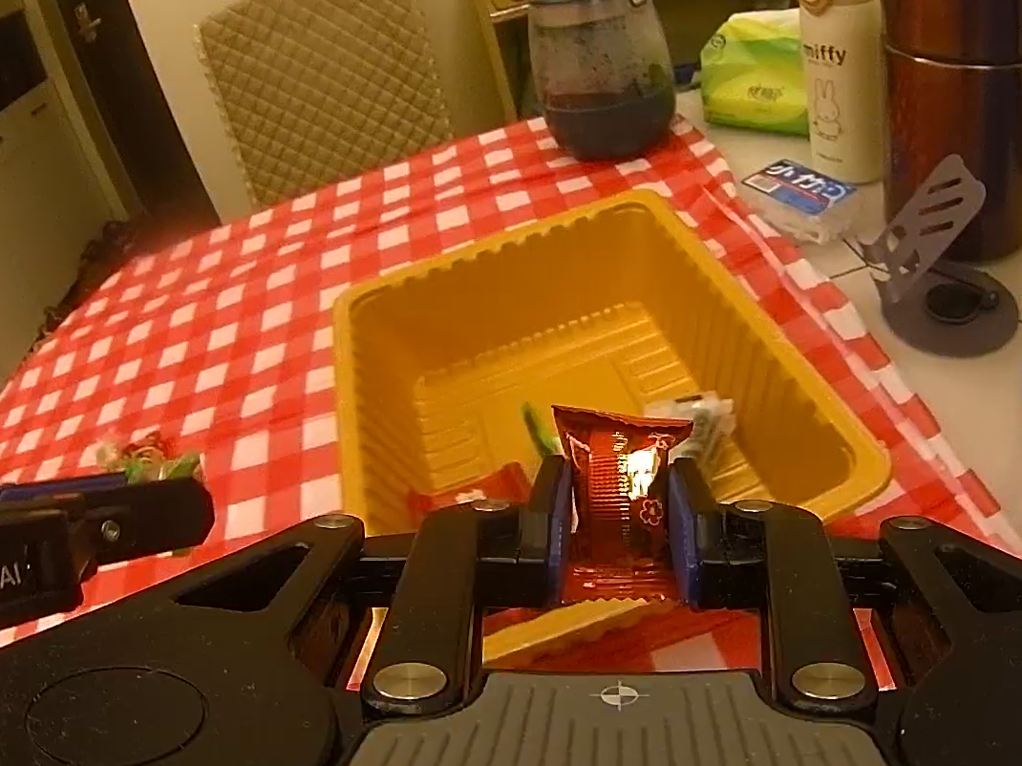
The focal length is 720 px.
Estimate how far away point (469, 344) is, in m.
0.448
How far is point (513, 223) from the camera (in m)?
0.584
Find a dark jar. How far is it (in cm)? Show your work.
Position in the image: (602, 74)
Edges: (533, 78), (668, 53)
Span in pixels = sqrt((668 - 533)**2 + (78 - 53)**2) = 137 px
Physical span ~ 12.0 cm
Depth = focal length * physical span / span in pixels = 720 * 12.0 / 137 = 63.1 cm
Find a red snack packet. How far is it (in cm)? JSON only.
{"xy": [621, 494], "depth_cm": 13.4}
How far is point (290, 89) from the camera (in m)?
1.171
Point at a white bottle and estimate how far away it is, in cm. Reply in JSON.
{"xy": [836, 64], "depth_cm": 48.4}
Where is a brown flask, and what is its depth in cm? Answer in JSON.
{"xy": [965, 93], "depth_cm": 37.7}
